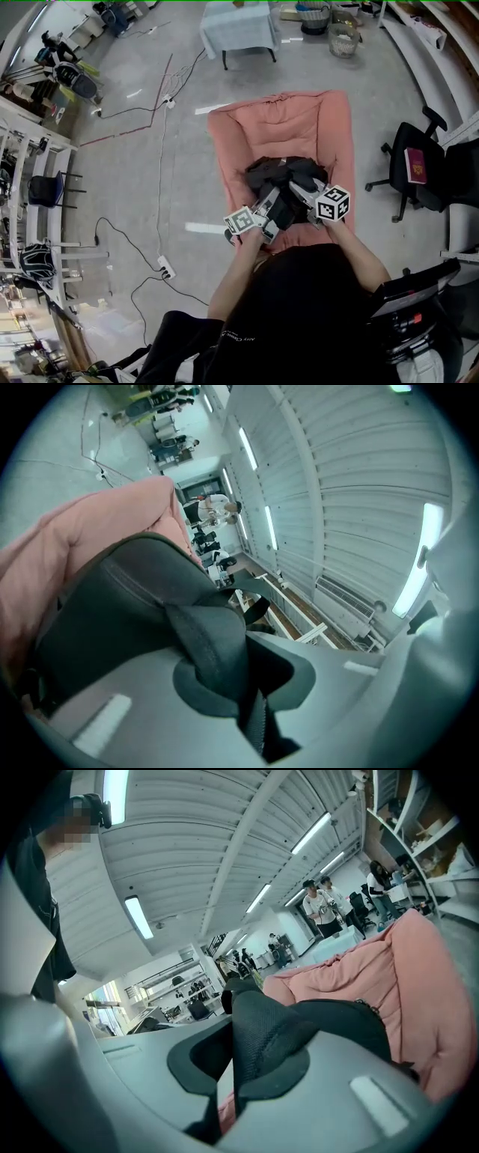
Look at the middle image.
If you stretched a string from the point at 216,483 straight to the point at 278,531, how long would it be? Answer in cm. -> About 449 centimeters apart.
Estimate the camera's range to the point at 318,506. Answer in cm. -> About 155 centimeters.
Tell me: the point at 216,483 or the point at 278,531, which is nearer the camera? -> The point at 278,531 is closest.
Identify the one closer to the camera: the point at 322,583 or the point at 339,527. -> The point at 339,527 is in front.
Judging by depth only, is the point at 267,511 nearer to the viewer than the point at 295,610? -> no
